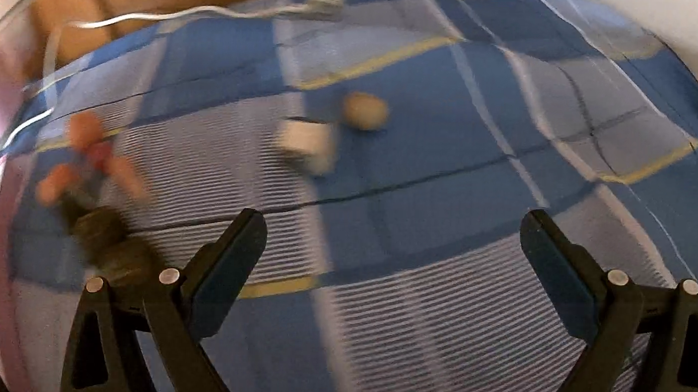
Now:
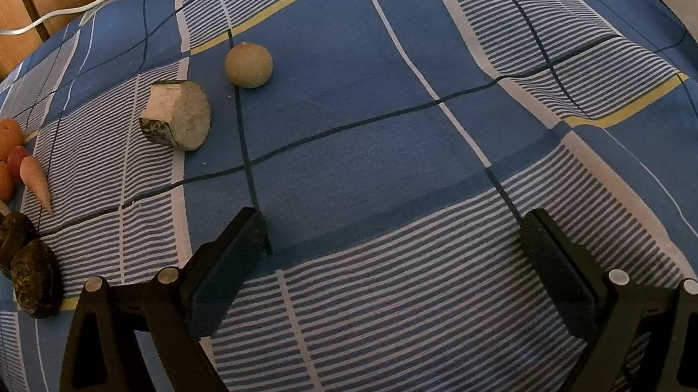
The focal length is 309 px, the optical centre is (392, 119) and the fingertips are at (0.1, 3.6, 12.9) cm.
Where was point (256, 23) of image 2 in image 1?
[364, 74]
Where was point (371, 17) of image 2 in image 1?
[460, 82]
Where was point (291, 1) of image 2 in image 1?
[395, 60]
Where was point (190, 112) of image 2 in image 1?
[326, 148]
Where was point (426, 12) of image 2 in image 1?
[501, 82]
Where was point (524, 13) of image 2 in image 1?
[576, 86]
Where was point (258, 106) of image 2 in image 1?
[375, 146]
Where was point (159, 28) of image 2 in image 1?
[258, 57]
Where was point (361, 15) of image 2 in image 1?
[452, 80]
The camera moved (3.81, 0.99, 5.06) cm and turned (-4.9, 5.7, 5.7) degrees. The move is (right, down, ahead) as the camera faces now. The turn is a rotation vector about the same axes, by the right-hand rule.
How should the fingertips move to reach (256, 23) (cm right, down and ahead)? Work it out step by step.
Match in image 1: (364, 74)
Lens distortion: too large to triangulate
Depth ≈ 18.6 cm
Right of the camera ≈ -9.1 cm
Down from the camera ≈ -6.4 cm
From the fingertips = (right, down, depth) - fingertips = (-9.1, -6.4, 18.6) - (0.1, 3.6, 12.9) = (-9.2, -10.0, 5.7) cm
Would closing now pinch that exact spot? no
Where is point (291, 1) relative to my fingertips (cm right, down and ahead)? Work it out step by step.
Match in image 1: (395, 60)
Lens distortion: too large to triangulate
Depth ≈ 18.4 cm
Right of the camera ≈ -6.6 cm
Down from the camera ≈ -7.7 cm
From the fingertips = (right, down, depth) - fingertips = (-6.6, -7.7, 18.4) - (0.1, 3.6, 12.9) = (-6.7, -11.3, 5.5) cm
Would closing now pinch that exact spot? no
